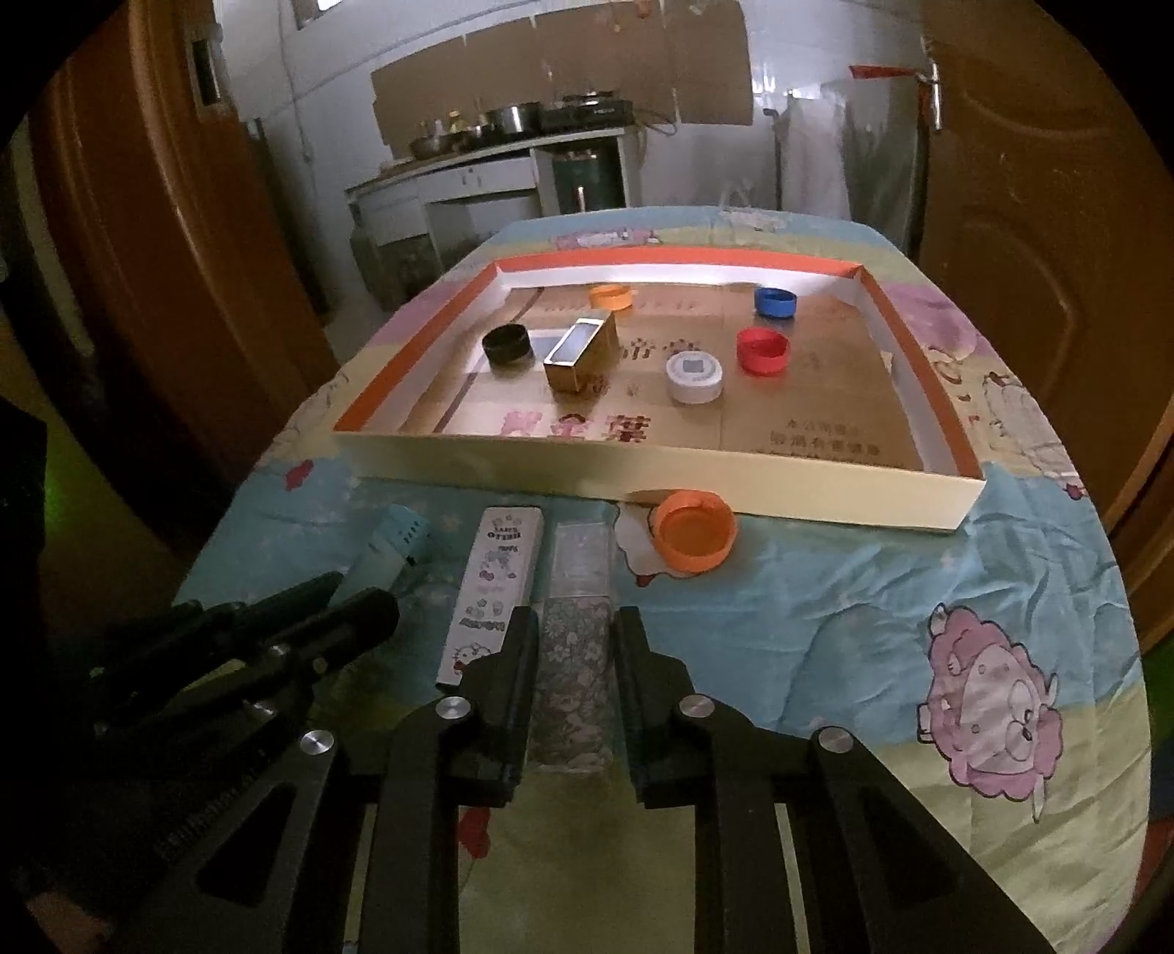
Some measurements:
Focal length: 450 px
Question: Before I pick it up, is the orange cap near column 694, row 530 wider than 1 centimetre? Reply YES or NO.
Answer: YES.

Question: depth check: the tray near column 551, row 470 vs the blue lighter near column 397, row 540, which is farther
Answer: The tray.

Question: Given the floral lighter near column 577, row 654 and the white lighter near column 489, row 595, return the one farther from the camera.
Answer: The white lighter.

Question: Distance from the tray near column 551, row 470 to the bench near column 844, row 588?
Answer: Approx. 12.3 centimetres.

